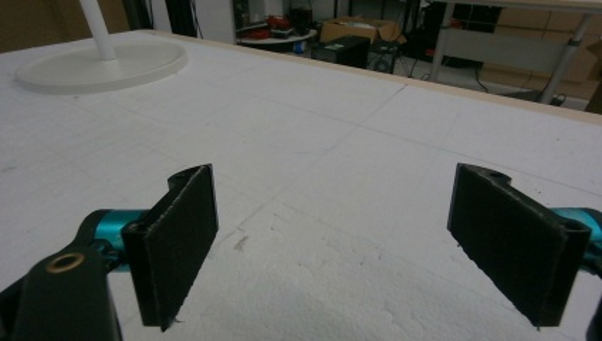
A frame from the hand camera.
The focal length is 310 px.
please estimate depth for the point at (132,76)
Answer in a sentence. Measured from the camera, the point at (132,76) is 36.8 cm away.
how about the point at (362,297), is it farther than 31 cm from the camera No.
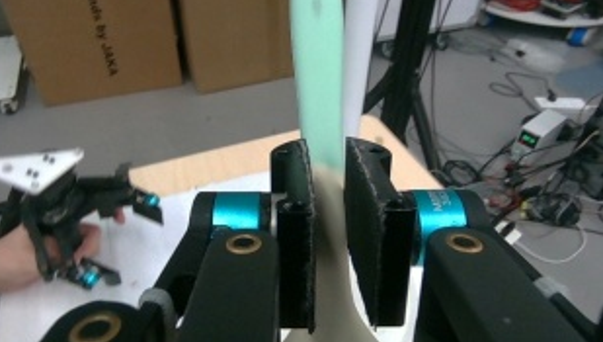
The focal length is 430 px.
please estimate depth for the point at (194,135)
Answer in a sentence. Measured from the camera, the point at (194,135) is 170.1 cm away.
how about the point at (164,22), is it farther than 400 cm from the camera No.
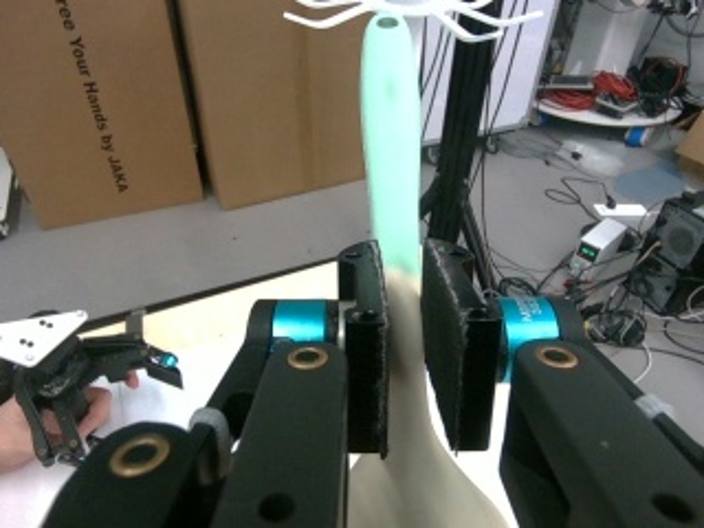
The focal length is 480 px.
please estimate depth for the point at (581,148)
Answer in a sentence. Measured from the camera, the point at (581,148) is 242.0 cm away.
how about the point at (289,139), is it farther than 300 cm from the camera No.
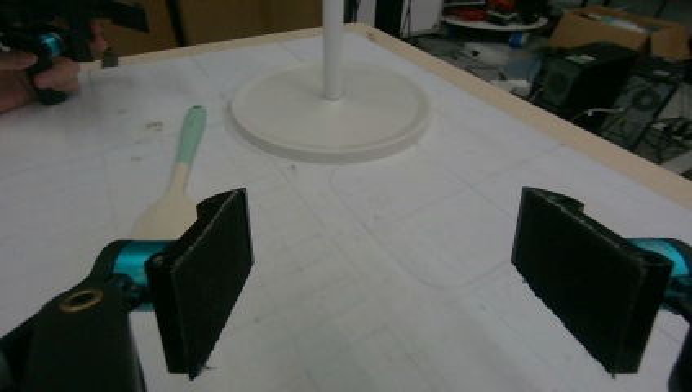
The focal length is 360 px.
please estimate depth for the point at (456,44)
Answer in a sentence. Measured from the camera, the point at (456,44) is 245.1 cm away.
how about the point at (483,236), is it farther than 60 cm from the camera No.
